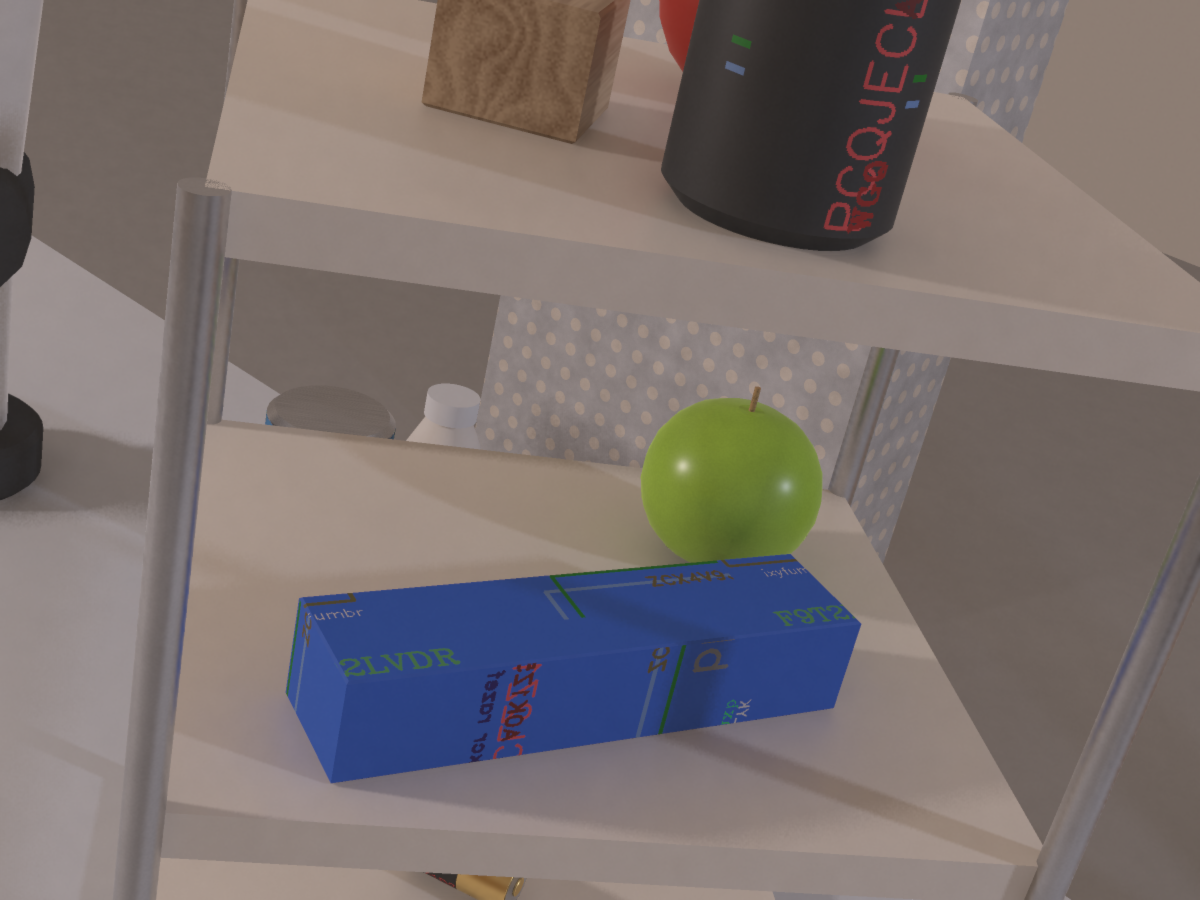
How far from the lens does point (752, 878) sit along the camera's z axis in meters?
0.497

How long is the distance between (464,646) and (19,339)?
0.781 m

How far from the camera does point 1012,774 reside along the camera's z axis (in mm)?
2259

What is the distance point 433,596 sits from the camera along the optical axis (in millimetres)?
512

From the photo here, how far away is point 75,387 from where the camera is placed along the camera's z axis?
1.108 m

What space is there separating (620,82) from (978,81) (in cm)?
159.3

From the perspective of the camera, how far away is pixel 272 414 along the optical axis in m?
0.896

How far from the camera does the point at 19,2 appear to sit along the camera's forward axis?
0.841 metres

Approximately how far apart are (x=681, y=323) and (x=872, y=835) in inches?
74.48

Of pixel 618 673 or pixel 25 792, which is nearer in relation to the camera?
pixel 618 673

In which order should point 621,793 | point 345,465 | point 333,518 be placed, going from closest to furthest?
point 621,793 → point 333,518 → point 345,465

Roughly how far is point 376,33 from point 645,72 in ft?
0.322

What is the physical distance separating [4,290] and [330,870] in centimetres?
41.8

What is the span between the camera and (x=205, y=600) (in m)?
0.550

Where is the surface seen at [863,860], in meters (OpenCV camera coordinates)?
(0.083, 0.130, 0.501)

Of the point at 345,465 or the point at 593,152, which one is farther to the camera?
the point at 345,465

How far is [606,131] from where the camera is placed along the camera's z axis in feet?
1.600

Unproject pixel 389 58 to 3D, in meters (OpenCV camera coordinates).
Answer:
(-0.068, -0.127, 0.513)

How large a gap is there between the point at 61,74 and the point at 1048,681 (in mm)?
3145

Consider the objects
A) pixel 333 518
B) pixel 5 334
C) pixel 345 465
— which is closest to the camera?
pixel 333 518

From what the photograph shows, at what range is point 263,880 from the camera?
2.291ft

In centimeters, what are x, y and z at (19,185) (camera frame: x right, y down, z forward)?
(-32.7, -14.9, 89.0)

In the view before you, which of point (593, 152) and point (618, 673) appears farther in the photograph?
point (618, 673)
